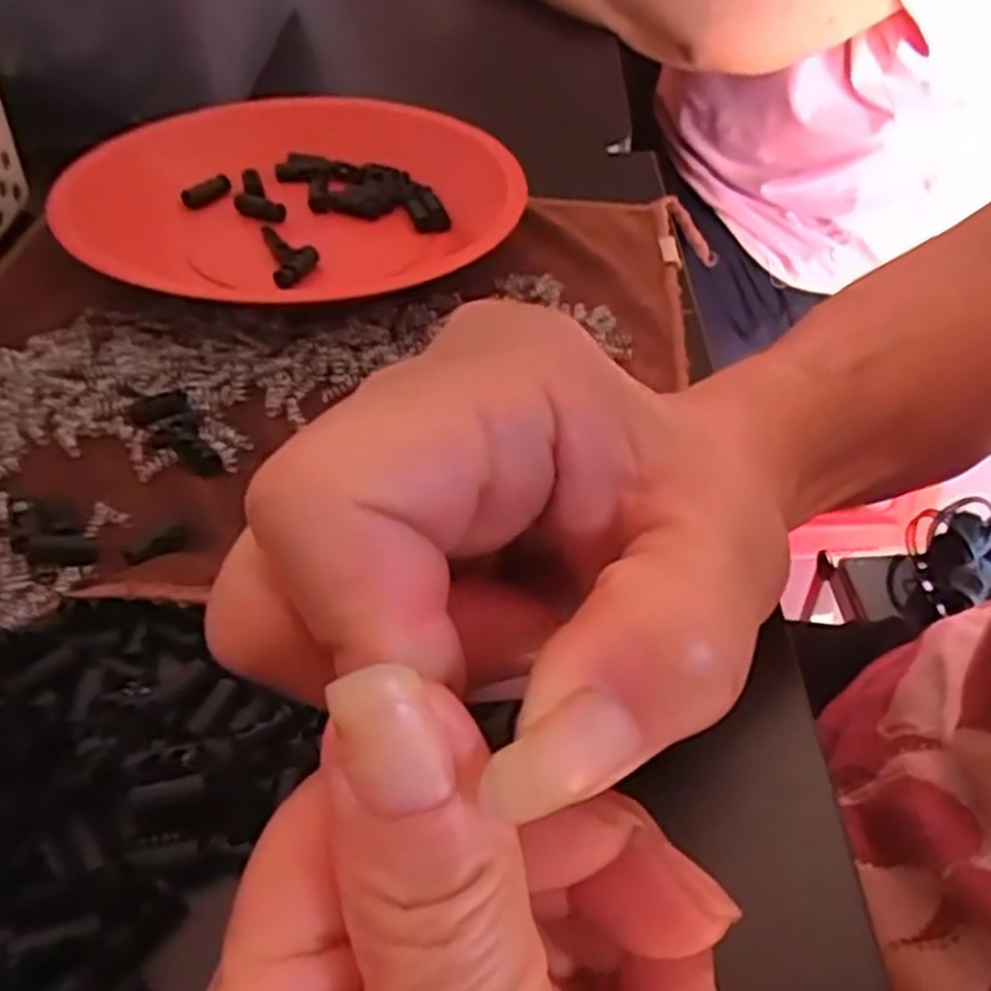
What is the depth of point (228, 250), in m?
0.421
